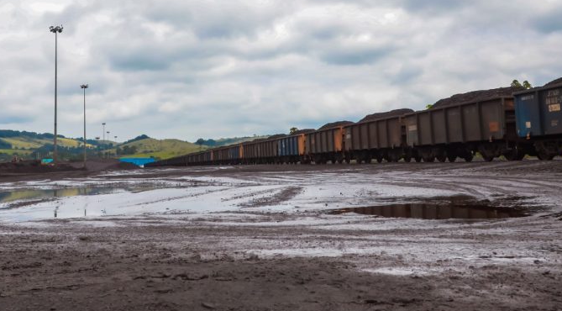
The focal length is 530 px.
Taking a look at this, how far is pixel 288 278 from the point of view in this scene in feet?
12.3

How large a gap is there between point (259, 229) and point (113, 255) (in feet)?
7.74

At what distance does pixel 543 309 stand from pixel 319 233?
3.42 m

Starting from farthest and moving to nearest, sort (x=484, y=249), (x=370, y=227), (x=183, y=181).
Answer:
(x=183, y=181) → (x=370, y=227) → (x=484, y=249)

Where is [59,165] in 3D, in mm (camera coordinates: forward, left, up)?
(61200, 26743, -1201)

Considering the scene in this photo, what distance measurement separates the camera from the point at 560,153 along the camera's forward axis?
22765 mm

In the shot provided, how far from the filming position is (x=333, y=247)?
524cm

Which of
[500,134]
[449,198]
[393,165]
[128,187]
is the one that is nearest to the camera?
[449,198]

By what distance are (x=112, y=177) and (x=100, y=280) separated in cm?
2766

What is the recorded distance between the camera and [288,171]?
30.2 meters

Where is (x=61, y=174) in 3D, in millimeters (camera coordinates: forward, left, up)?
(41277, 17811, -1558)

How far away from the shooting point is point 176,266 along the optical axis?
13.7ft

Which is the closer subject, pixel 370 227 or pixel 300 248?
pixel 300 248

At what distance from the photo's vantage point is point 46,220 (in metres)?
8.03

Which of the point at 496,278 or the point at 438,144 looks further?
the point at 438,144

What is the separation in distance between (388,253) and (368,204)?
197 inches

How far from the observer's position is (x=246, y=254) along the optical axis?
4816 mm

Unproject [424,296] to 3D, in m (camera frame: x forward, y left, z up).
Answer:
(3.34, -0.86, -0.85)

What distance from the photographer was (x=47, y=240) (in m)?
5.75

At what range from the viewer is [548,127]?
22.5 m

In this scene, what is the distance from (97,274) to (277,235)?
263 centimetres

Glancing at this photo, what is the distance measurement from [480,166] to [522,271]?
62.3ft

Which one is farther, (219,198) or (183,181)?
(183,181)
